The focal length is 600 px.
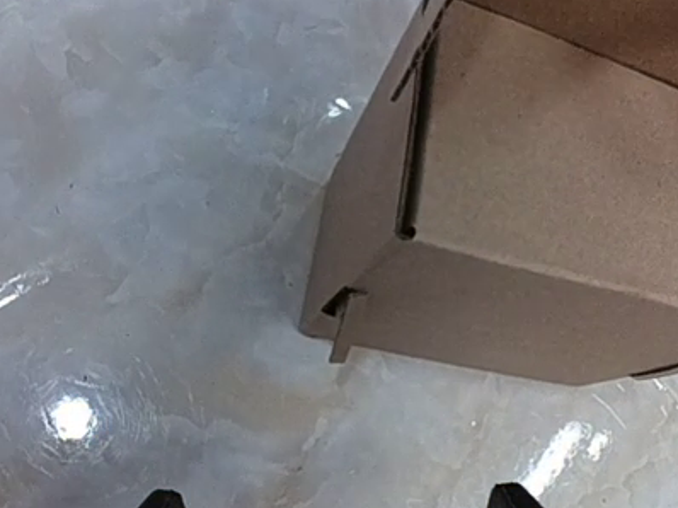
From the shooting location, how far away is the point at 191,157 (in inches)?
8.33

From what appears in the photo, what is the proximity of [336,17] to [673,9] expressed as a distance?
0.165m

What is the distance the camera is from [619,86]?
12.9cm

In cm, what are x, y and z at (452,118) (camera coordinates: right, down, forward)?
(2.2, -2.7, 11.5)

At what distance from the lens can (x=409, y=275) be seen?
12.2 cm

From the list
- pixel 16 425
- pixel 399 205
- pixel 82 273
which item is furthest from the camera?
pixel 82 273

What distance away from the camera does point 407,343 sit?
0.178m

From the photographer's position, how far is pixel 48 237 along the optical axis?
0.189m

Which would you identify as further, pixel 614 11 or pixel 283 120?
pixel 283 120

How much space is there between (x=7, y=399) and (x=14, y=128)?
0.325 ft

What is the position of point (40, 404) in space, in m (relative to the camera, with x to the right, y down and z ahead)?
(-0.094, 0.049, 0.171)

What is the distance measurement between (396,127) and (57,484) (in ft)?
0.478

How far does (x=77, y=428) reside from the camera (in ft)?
0.564

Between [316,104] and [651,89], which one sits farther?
[316,104]

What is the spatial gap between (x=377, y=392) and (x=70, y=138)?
142mm

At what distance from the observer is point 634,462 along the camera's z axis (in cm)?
21.2

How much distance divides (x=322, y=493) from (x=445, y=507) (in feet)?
0.140

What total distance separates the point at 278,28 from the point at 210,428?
0.162 metres

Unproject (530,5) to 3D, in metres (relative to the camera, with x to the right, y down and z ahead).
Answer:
(0.043, -0.055, 0.121)

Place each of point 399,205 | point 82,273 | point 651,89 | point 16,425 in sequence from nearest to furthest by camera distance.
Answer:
1. point 399,205
2. point 651,89
3. point 16,425
4. point 82,273

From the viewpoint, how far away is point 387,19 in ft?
0.843

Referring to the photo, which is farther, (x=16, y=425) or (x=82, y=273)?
(x=82, y=273)

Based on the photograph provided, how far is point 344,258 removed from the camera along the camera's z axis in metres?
0.148
